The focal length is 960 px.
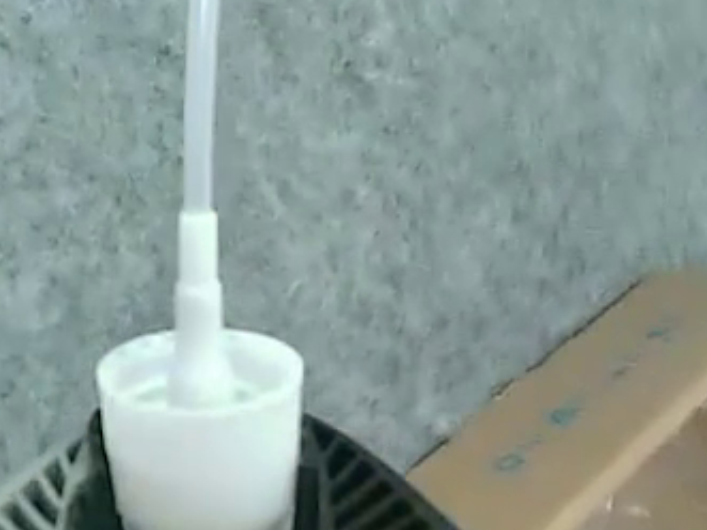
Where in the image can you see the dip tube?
(203, 88)

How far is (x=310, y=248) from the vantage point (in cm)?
26.2

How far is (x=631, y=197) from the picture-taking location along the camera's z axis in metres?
0.356

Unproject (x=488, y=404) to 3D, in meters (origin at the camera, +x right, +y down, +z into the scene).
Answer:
(0.042, 0.044, 0.306)

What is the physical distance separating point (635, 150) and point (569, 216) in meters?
0.045

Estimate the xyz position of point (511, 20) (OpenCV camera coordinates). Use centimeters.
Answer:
(5.0, -7.8, 32.5)

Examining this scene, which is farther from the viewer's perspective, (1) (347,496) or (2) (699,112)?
(2) (699,112)

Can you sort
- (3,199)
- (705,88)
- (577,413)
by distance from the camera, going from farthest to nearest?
(705,88), (577,413), (3,199)

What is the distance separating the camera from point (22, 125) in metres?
0.209

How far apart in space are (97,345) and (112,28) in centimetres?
7.5

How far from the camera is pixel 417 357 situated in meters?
0.286

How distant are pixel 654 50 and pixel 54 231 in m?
0.248

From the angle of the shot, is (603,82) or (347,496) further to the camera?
(603,82)

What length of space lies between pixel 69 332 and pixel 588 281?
19.2cm

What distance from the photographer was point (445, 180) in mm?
297

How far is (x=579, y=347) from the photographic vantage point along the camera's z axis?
1.076 ft

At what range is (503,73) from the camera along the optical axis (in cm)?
31.9

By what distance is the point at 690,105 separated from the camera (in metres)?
0.383
